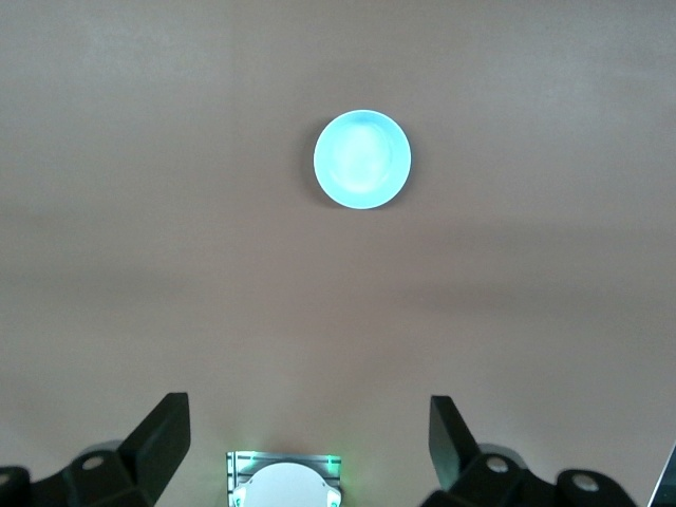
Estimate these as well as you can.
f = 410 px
<question>How much is the width of the blue bowl located at 362,150 (metres)?</question>
<answer>I'd say 0.120 metres.</answer>
<question>What's the depth to the blue bowl located at 362,150 (metres)?</question>
<answer>Somewhere near 0.538 metres.</answer>
